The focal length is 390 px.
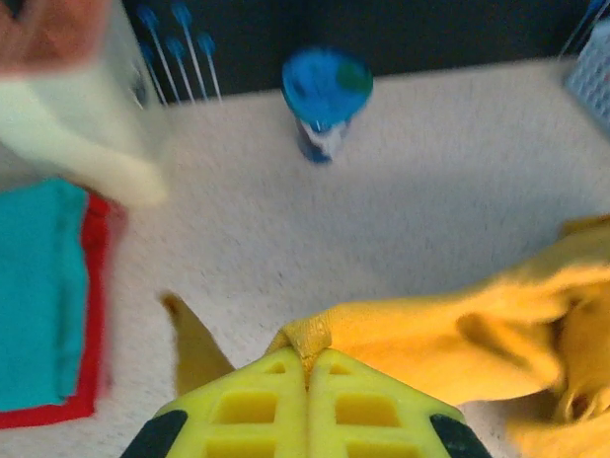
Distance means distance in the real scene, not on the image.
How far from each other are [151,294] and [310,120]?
0.805ft

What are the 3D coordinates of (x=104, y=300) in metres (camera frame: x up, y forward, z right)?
(-0.071, 0.379, -0.201)

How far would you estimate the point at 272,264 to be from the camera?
419 millimetres

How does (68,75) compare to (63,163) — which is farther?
(63,163)

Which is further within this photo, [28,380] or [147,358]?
[147,358]

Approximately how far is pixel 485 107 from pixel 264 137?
12.00 inches

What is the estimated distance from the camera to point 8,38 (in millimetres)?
291

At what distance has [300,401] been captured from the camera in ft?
0.22

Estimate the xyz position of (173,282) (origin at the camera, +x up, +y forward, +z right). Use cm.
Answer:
(-5.8, 40.9, -14.1)

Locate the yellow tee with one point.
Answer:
(450, 335)

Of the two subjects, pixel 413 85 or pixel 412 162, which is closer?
pixel 412 162

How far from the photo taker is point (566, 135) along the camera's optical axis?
50.3 cm

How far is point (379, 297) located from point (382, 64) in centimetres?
32.3

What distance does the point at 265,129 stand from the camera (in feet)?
1.65

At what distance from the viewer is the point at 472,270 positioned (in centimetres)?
41.7

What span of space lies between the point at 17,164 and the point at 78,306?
0.26 m

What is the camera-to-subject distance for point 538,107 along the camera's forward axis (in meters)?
0.53

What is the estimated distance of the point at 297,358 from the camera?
83mm
